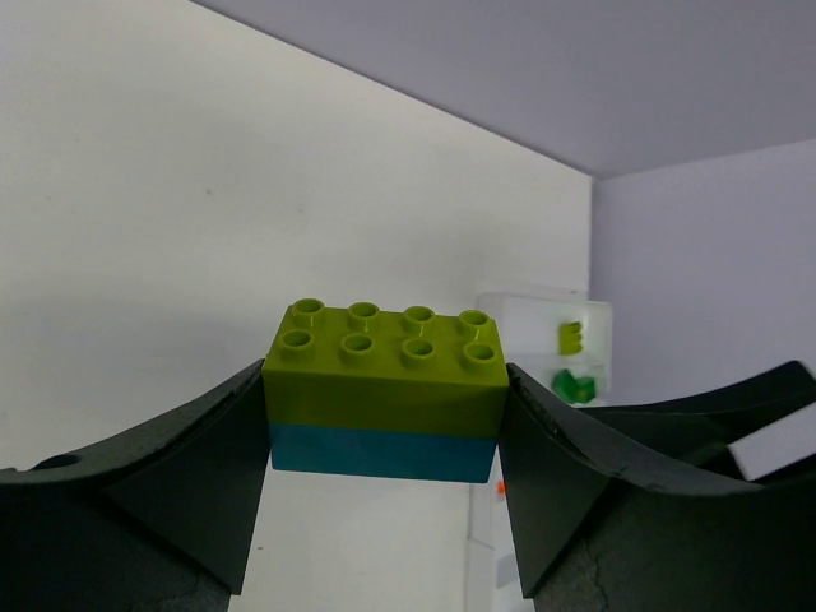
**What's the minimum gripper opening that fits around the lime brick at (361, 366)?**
3.4 centimeters.

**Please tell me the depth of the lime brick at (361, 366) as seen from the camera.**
12.6 centimeters.

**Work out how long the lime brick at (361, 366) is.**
6.2 centimeters.

